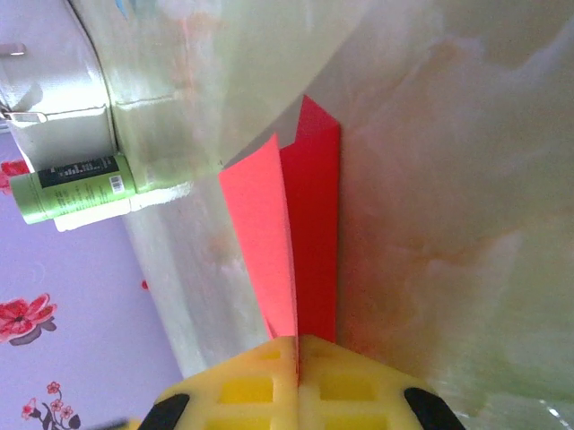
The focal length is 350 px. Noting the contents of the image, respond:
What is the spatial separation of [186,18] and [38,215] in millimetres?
302

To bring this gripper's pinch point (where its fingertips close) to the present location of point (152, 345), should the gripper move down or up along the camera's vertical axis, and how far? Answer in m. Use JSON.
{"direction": "down", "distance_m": 0.226}

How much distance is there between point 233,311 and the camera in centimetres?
20.9

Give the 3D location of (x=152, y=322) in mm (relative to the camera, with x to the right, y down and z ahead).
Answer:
(-282, 218, 712)

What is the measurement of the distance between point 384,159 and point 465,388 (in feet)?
0.17

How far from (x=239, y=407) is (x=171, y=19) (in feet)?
0.50

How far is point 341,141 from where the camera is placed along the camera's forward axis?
8.3 cm

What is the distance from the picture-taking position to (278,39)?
0.298 feet

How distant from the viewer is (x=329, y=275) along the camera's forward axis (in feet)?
0.31

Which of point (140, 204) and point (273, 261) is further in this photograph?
point (140, 204)

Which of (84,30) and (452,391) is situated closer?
(452,391)

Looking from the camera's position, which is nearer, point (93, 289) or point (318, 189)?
point (318, 189)

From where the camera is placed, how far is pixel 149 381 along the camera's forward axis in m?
0.68

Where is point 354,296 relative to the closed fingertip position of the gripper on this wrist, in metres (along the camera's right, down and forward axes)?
(0.017, -0.014, 0.005)

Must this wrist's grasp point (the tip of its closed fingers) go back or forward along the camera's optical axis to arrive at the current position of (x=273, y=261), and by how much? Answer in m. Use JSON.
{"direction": "forward", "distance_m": 0.035}

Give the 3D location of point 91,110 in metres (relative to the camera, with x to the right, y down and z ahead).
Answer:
(-0.199, -0.106, 0.349)

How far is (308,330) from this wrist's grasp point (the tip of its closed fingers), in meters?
0.008

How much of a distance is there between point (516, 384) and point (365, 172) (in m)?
0.05

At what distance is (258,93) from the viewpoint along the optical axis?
10.7cm

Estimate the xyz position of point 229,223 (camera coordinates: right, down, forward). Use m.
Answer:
(-0.029, 0.004, 0.166)

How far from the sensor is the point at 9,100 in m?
0.30

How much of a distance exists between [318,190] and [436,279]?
0.107 feet

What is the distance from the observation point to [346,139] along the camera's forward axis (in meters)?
0.08

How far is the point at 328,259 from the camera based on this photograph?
0.09 metres

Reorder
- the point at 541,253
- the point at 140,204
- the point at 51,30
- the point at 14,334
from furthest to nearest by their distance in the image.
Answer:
the point at 14,334 > the point at 140,204 > the point at 51,30 > the point at 541,253

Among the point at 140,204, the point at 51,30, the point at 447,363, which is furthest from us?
the point at 140,204

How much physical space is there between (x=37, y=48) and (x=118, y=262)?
48.9 centimetres
